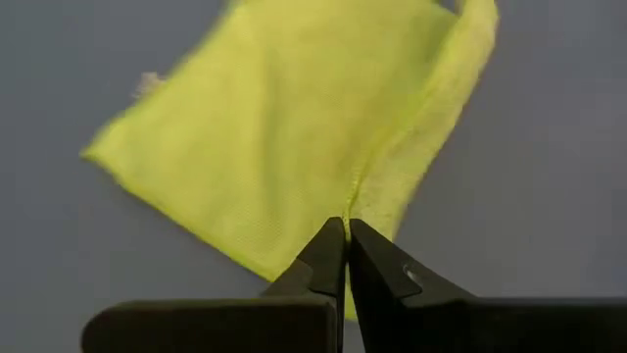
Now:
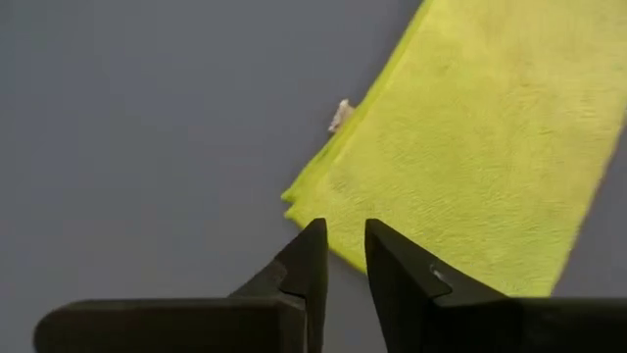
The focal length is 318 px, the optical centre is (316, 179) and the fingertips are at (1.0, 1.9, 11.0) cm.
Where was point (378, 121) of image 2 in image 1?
[185, 90]
